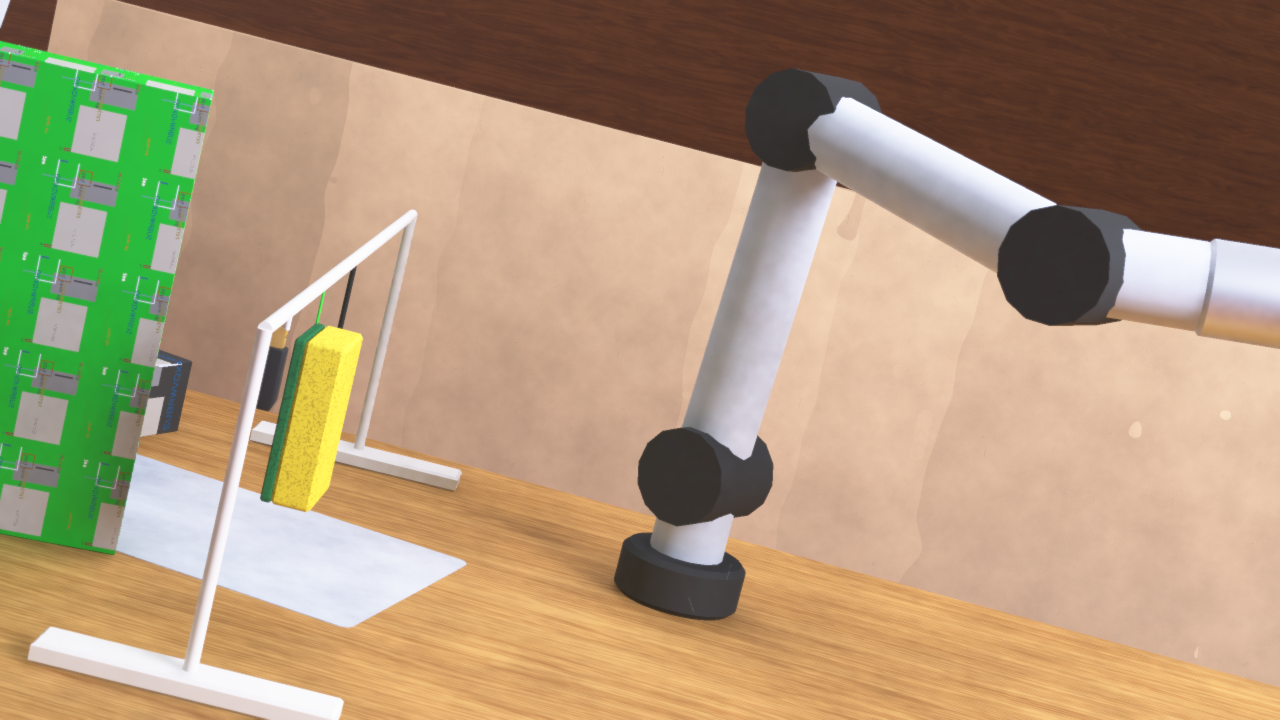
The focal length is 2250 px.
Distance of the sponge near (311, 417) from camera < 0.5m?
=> no
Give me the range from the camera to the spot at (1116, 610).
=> 2.0m
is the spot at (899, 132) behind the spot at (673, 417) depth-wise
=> no
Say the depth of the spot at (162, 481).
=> 1.5m
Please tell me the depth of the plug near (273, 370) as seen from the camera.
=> 1.2m
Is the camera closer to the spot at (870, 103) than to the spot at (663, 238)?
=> yes
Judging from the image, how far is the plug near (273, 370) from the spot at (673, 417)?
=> 0.8m
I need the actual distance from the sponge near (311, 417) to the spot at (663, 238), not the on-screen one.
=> 0.8m
